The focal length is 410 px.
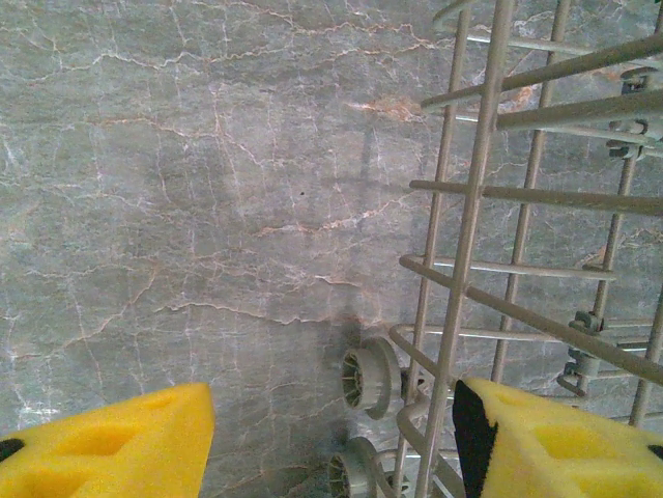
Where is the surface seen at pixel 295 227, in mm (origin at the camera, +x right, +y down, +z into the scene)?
(-14, -10, 182)

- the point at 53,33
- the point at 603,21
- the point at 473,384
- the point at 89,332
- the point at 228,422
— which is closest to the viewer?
the point at 473,384

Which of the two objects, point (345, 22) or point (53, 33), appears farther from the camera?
point (345, 22)

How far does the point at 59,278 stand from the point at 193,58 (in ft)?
0.327

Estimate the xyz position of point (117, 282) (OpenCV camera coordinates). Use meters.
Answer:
(-0.084, 0.013, 0.163)

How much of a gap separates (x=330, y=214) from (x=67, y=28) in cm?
12.1

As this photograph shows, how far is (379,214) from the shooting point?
0.636ft

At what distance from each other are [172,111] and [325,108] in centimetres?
6.3

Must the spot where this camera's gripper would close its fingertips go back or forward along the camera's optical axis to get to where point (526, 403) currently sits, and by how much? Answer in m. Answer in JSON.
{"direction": "back", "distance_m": 0.017}

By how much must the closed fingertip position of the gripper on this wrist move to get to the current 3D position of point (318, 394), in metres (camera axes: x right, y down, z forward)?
(-0.005, 0.037, 0.107)

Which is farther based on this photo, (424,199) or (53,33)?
(424,199)

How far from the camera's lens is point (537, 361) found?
0.244m

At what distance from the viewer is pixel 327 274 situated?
0.191 m

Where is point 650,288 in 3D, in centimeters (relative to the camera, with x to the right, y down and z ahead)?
(21.1, 2.5, 26.4)

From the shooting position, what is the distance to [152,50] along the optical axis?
15.3cm

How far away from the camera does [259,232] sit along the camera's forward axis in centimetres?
17.8

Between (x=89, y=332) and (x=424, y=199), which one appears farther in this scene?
(x=424, y=199)

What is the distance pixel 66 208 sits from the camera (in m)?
0.153

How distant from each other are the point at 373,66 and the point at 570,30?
11.4 centimetres

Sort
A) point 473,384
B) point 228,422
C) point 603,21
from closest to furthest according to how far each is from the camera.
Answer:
point 473,384, point 228,422, point 603,21

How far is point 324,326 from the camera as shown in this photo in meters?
0.195

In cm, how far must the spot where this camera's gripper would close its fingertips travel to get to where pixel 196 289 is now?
10.0

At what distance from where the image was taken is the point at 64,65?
0.475 feet

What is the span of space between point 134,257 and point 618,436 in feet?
0.529

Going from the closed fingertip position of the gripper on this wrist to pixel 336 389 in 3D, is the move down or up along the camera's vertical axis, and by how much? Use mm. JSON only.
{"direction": "down", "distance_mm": 35}

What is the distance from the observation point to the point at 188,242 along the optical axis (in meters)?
0.169

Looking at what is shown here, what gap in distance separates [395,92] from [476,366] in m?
0.154
